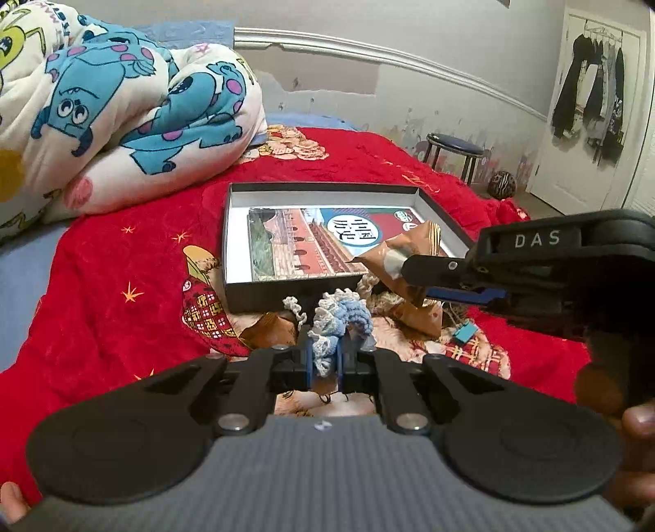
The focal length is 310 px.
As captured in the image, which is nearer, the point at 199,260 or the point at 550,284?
the point at 550,284

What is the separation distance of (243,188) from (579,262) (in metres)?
0.431

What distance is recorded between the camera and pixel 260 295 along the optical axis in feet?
0.933

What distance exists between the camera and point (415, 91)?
1.466 meters

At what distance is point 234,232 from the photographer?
0.391m

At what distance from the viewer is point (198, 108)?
44.5 centimetres

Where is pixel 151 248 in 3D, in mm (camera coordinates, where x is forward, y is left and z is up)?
(342, 218, 15)

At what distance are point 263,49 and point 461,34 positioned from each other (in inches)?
48.58

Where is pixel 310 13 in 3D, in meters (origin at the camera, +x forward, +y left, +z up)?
(1.020, 0.058, 1.090)

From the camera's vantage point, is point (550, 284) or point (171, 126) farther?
point (171, 126)

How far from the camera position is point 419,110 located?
61.02 inches

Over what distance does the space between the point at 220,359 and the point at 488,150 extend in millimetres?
2477

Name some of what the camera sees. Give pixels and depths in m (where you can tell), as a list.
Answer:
- stool (453, 148): 1.292 m
- packet (393, 256): 0.200 m
- cartoon-print quilt (123, 102): 0.354 m
- red bedspread (123, 261): 0.308 m
- box (287, 292)
- printed book (311, 241): 0.398 m

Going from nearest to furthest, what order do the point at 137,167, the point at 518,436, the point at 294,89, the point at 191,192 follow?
1. the point at 518,436
2. the point at 137,167
3. the point at 191,192
4. the point at 294,89

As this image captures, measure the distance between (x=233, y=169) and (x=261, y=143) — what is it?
0.169 meters

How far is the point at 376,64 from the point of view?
1289 mm

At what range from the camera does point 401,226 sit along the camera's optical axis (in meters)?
0.457

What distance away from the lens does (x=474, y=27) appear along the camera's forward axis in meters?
1.329
